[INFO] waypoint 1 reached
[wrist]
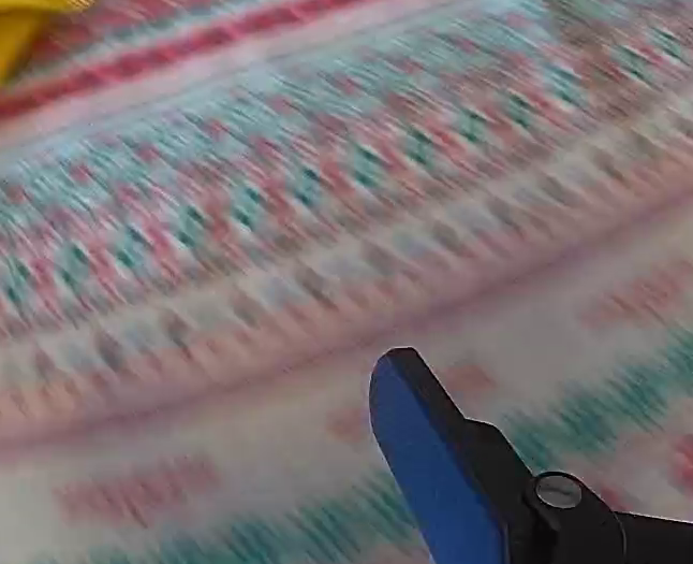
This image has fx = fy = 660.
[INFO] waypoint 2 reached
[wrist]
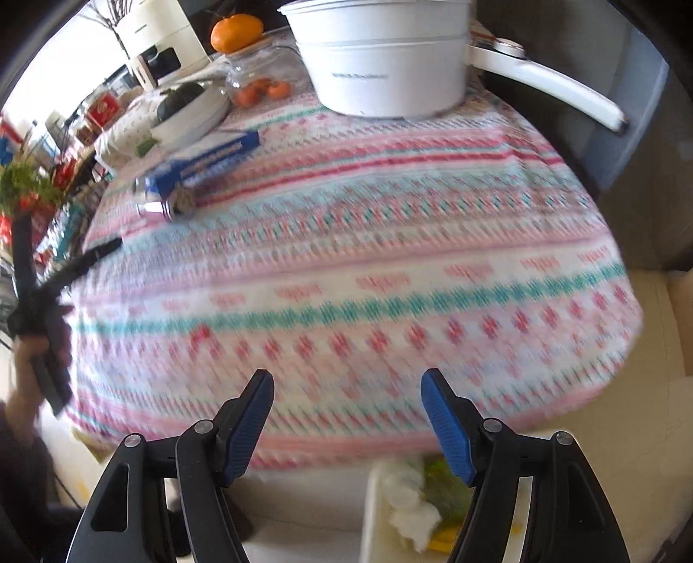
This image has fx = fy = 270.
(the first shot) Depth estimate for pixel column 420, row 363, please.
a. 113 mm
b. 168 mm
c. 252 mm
a
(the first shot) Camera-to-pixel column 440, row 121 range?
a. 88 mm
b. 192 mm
b
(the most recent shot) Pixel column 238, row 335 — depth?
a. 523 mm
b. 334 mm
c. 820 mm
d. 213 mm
d
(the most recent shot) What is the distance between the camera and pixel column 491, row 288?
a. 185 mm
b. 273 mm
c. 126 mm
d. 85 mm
a
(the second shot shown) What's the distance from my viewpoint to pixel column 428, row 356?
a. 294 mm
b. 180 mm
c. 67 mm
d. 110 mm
b
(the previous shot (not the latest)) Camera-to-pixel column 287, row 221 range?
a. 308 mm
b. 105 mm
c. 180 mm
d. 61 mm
c
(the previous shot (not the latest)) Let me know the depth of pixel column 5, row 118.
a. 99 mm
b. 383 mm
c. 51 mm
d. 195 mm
d
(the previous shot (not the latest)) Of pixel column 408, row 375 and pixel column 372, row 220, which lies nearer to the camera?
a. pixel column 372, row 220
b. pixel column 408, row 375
b
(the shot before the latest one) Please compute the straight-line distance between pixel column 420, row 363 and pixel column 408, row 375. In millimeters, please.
5 mm
